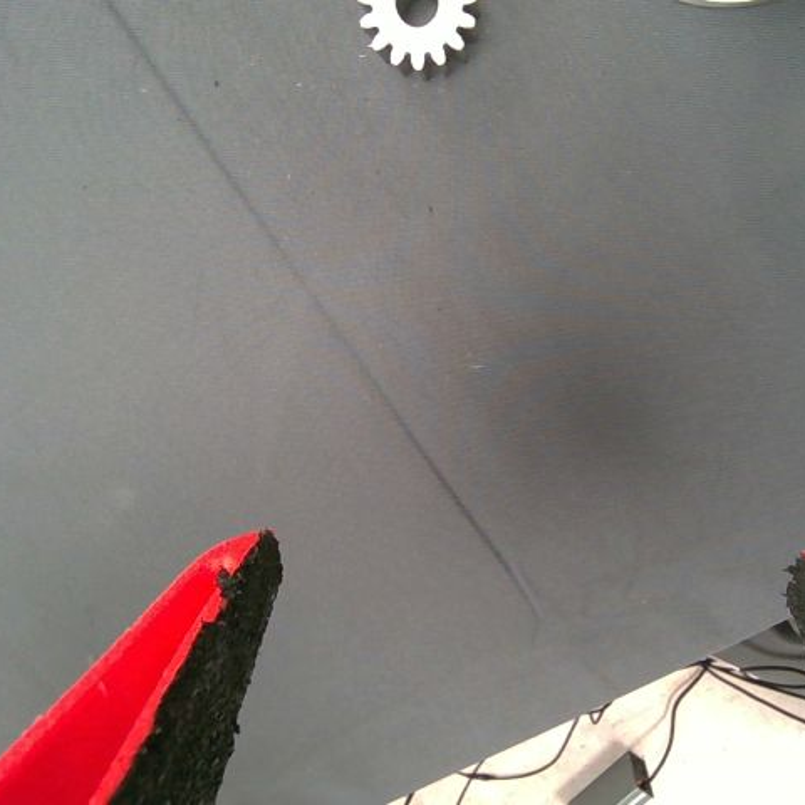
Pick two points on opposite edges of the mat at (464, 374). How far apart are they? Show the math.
True size ≈ 33.9 cm
Edge pixels: (464, 56), (464, 762)
Size in the image = 762 − 56 = 706 px
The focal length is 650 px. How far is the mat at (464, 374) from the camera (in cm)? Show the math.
Depth = focal length × true size ÷ size in the image = 650 × 33.9 ÷ 706 = 31.2 cm
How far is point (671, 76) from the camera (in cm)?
24.8
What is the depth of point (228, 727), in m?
0.081
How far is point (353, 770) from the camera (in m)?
0.352
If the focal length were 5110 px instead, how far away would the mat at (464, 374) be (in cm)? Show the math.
Depth = focal length × true size ÷ size in the image = 5110 × 33.9 ÷ 706 = 245.4 cm
